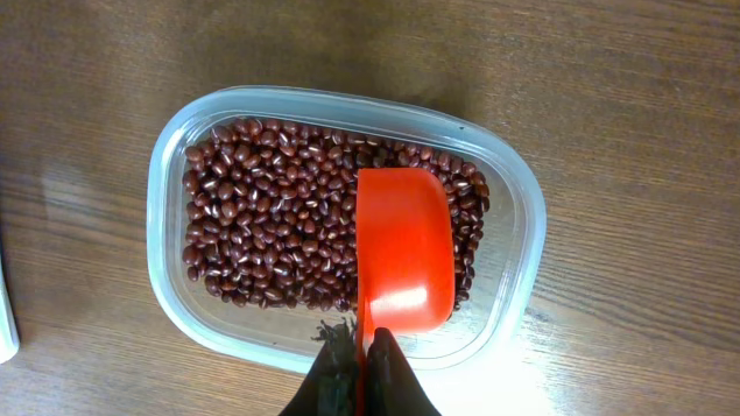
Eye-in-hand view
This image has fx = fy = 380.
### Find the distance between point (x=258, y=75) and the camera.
The camera is 210 mm from point (x=258, y=75).

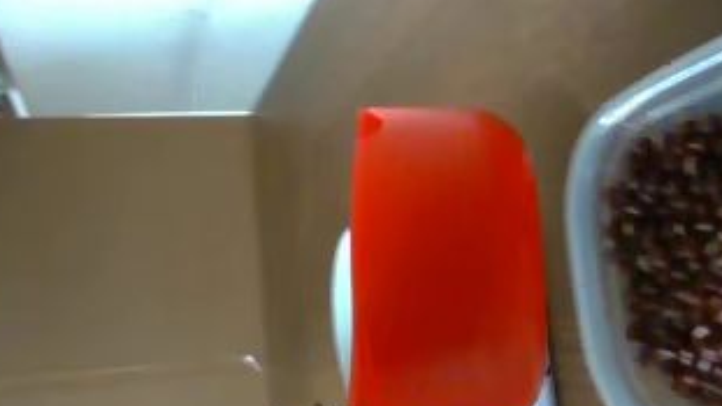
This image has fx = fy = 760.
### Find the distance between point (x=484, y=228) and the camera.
The camera is 112 mm from point (x=484, y=228).

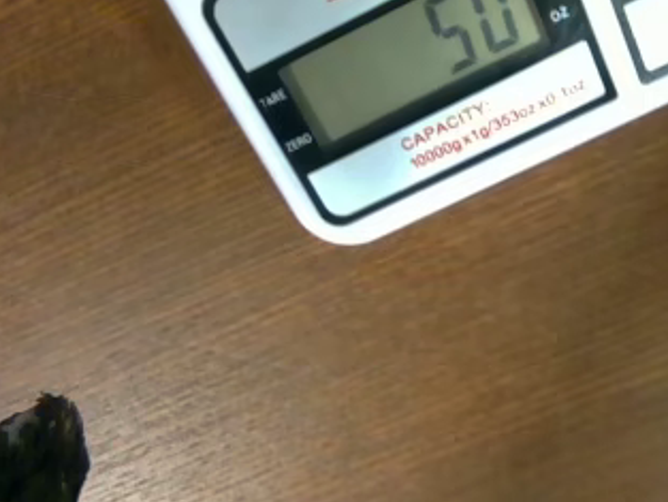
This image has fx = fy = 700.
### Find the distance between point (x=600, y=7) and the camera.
The camera is 131 mm from point (x=600, y=7).

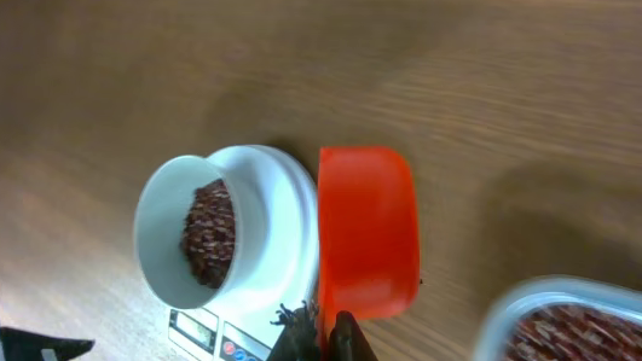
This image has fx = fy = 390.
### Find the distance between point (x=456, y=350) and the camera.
The camera is 274 mm from point (x=456, y=350).

